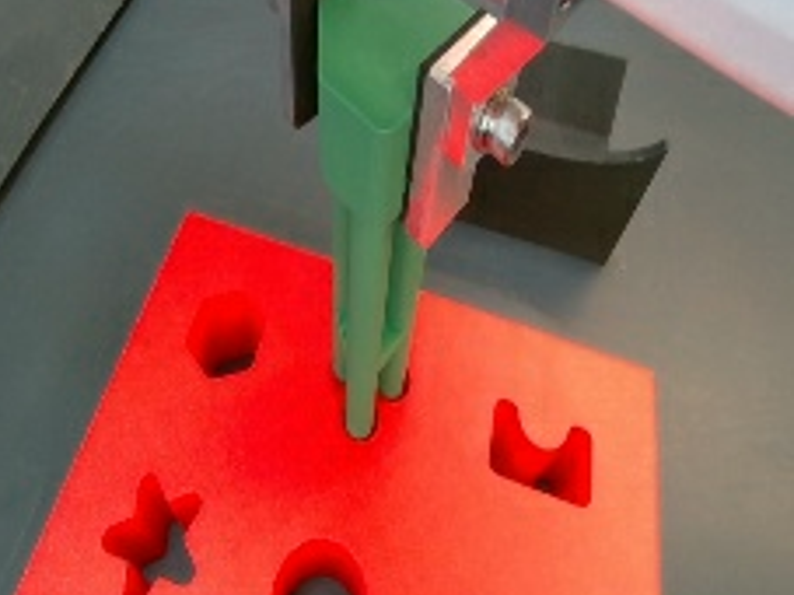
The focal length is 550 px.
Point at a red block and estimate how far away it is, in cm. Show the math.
Position in the image: (501, 516)
Opposite edges: (78, 460), (655, 460)
Size in pixels = 655 - 78 = 577 px
Real size ≈ 23.7 cm
Distance from the camera = focal length * real size / size in pixels = 550 * 23.7 / 577 = 22.6 cm
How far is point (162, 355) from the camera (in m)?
0.241
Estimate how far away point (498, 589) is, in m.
0.202
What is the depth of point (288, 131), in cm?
37.0
